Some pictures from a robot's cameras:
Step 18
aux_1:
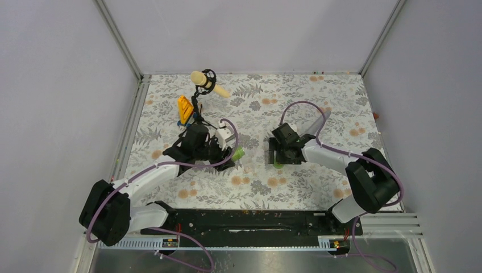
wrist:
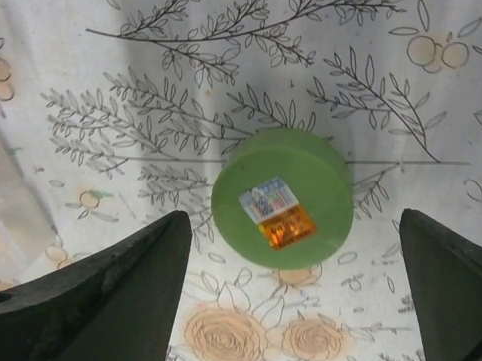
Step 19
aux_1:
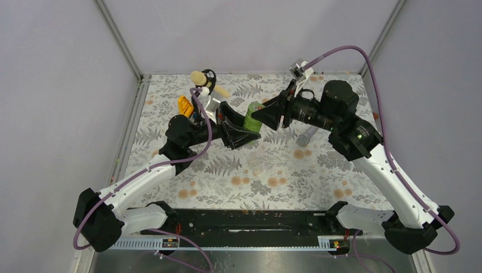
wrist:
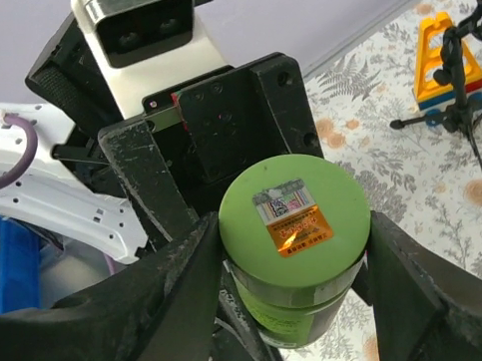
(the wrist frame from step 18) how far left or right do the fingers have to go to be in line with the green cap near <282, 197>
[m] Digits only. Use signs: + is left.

+0.004

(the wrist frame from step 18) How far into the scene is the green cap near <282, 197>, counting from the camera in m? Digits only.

0.145

